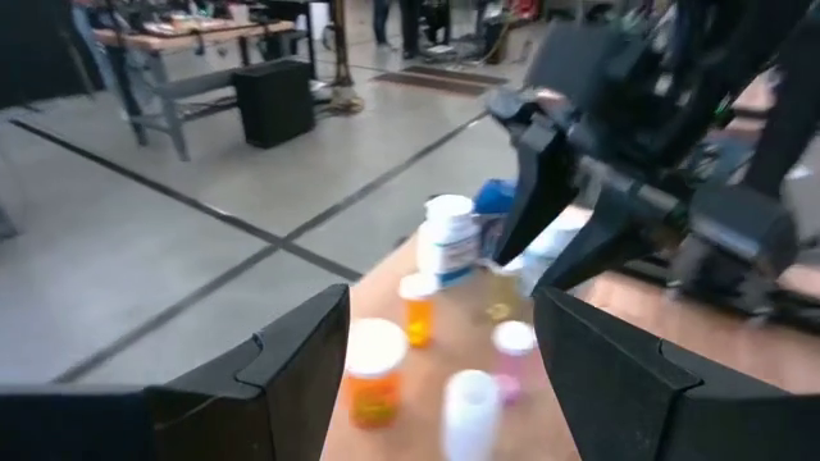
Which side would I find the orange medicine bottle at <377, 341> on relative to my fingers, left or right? left
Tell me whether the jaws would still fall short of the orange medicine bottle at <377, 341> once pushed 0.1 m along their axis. yes
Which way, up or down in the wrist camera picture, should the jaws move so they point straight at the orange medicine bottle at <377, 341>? down
